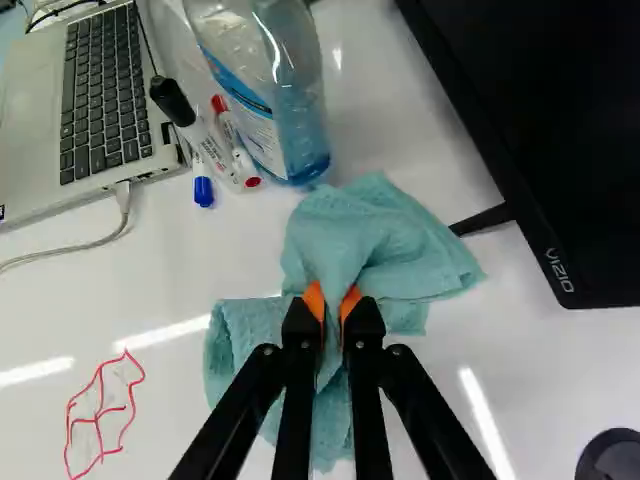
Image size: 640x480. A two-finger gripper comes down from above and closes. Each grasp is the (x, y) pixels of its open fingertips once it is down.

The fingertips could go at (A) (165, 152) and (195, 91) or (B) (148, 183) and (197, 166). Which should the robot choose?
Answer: A

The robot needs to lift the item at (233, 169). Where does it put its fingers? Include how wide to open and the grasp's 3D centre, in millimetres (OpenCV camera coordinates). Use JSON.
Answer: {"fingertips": [[164, 125], [209, 109]], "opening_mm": 33, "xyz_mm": [-101, -94, 168]}

